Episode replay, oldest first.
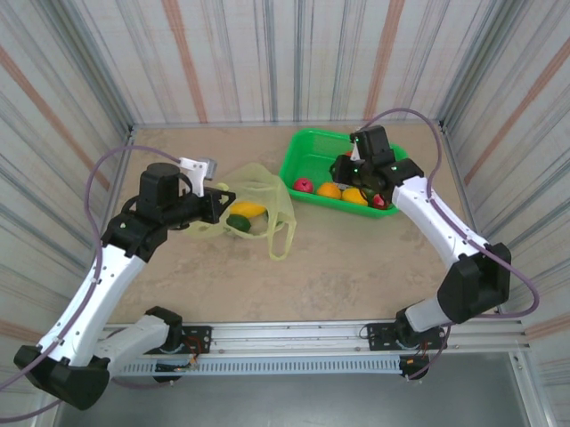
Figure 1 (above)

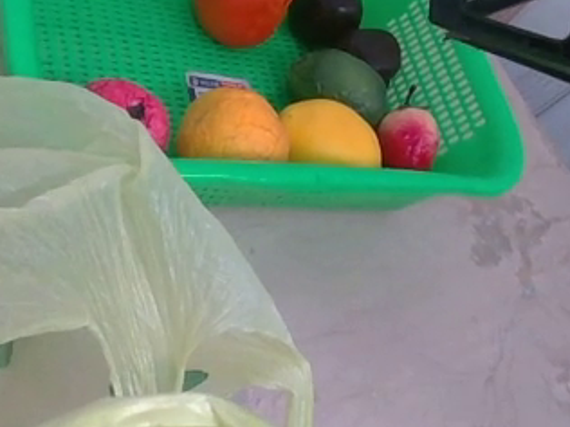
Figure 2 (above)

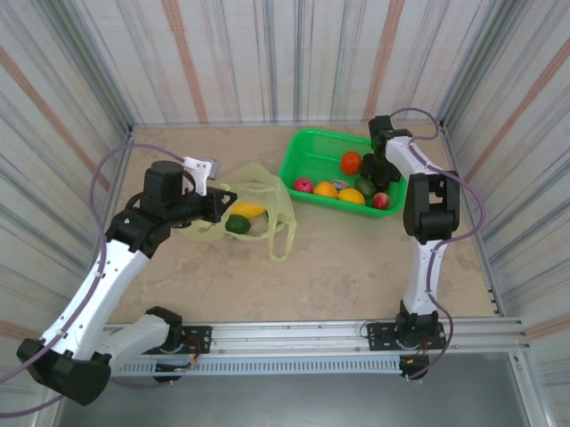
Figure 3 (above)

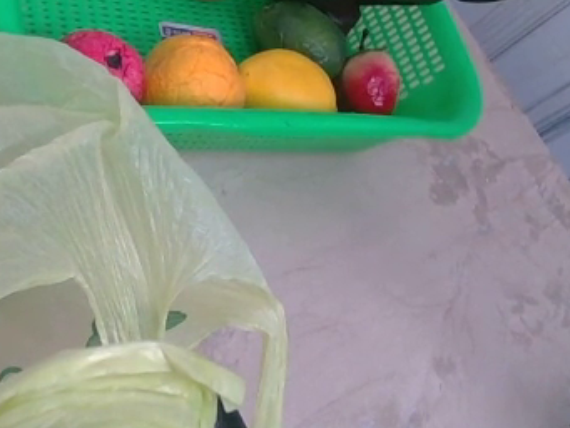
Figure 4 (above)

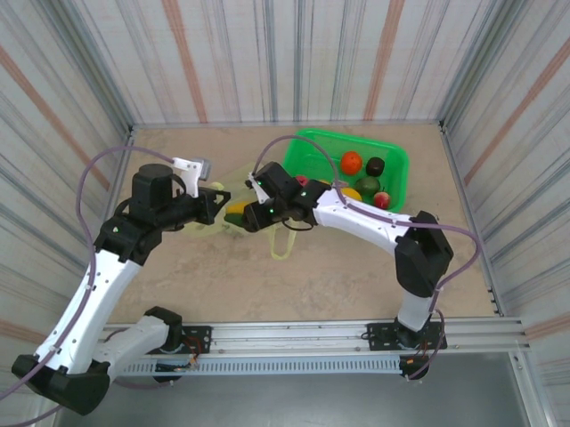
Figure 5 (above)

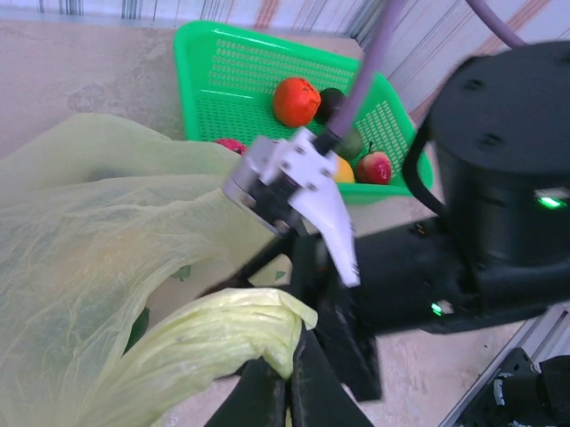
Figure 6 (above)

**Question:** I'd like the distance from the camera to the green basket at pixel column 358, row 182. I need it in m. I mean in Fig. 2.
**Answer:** 0.441 m

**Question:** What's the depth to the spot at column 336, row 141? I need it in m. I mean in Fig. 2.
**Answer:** 0.490 m

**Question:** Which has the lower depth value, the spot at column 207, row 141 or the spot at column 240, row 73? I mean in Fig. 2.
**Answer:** The spot at column 207, row 141

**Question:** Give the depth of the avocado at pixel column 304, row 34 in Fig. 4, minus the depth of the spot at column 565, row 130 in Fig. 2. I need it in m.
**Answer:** -0.310 m

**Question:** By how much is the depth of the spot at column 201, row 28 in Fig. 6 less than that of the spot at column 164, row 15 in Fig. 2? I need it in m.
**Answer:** 0.087 m

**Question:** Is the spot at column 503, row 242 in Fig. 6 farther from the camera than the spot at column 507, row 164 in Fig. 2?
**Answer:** No

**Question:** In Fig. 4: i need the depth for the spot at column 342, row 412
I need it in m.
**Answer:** 0.454 m

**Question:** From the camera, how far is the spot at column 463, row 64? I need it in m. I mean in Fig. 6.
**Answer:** 0.125 m

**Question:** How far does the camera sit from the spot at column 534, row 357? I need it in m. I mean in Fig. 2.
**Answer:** 0.587 m

